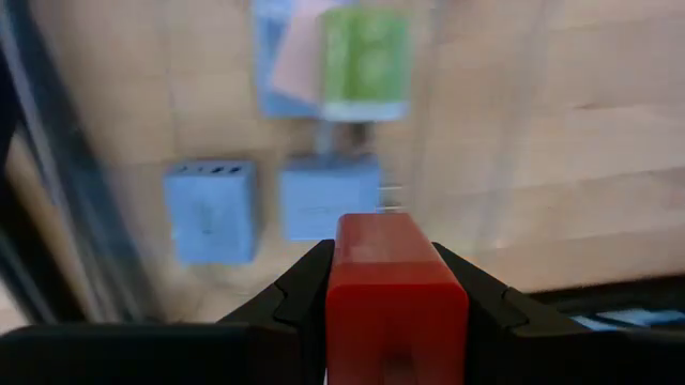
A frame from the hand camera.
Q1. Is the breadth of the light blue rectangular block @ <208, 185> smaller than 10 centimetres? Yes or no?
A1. yes

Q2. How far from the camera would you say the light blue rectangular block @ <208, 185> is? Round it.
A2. 19 centimetres

